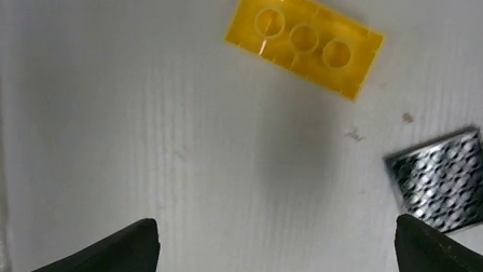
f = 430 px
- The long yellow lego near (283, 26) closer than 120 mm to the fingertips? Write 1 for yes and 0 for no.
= 1
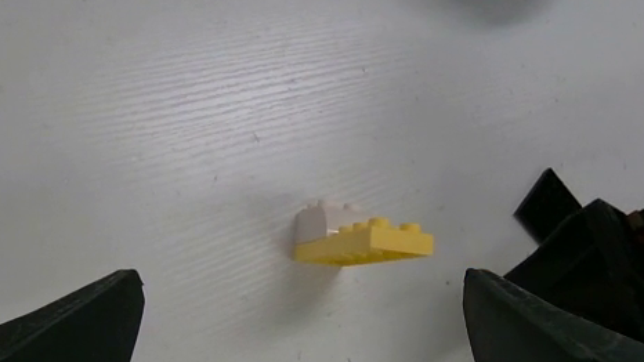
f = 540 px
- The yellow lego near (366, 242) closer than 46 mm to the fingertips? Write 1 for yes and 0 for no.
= 0
